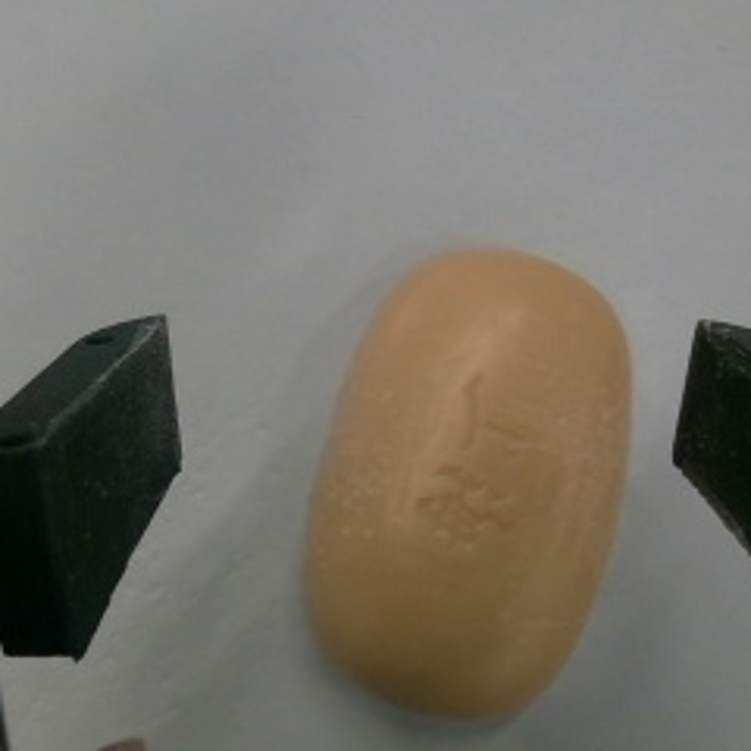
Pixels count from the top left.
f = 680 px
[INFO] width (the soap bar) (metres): 0.056
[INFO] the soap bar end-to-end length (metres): 0.091
